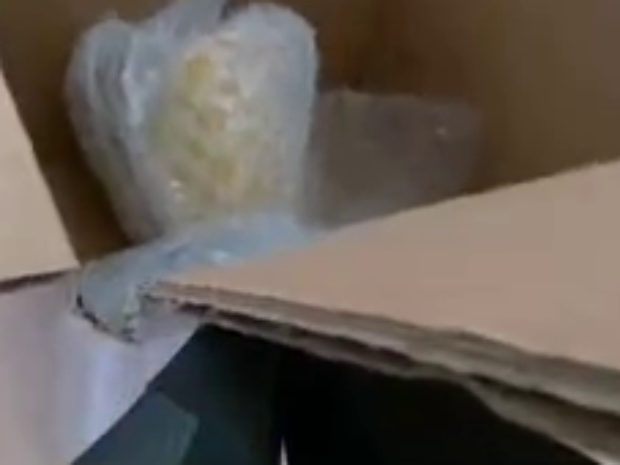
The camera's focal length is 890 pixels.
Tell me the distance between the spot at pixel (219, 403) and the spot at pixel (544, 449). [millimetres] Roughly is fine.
24

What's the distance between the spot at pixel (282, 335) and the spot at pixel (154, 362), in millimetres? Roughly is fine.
338

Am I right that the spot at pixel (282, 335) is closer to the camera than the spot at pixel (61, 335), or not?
yes

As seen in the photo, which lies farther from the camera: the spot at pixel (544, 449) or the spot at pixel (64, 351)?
spot at pixel (64, 351)

